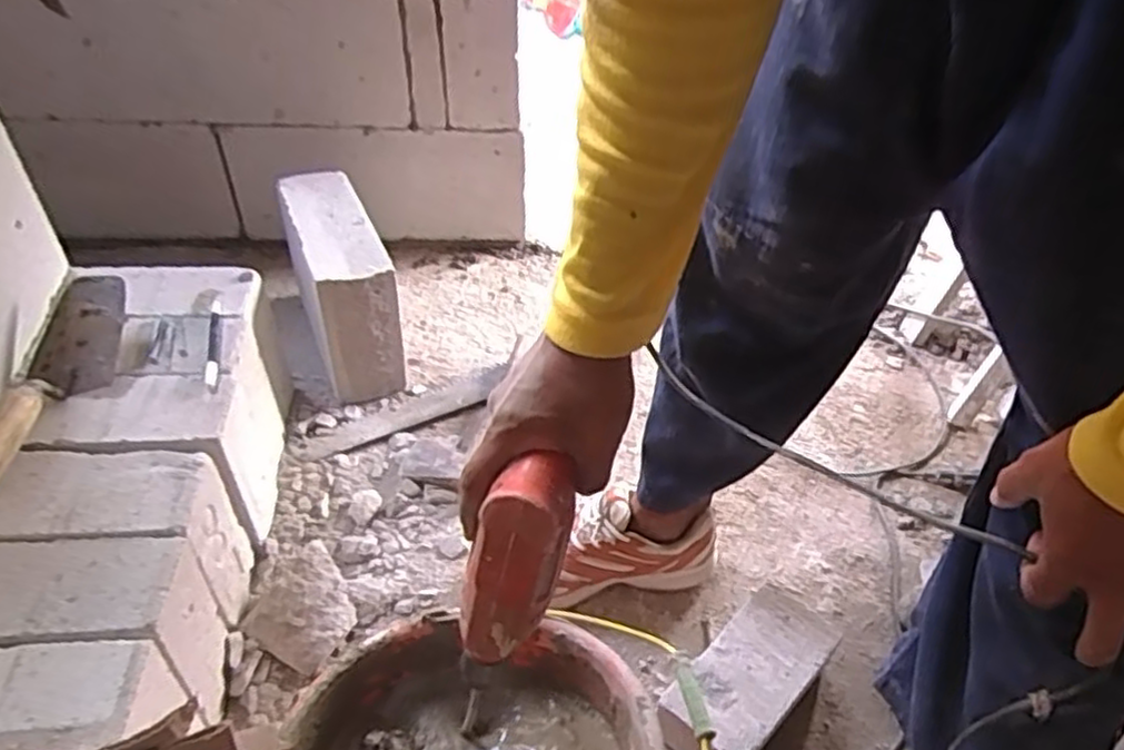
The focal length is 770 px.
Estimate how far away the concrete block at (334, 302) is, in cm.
110.8
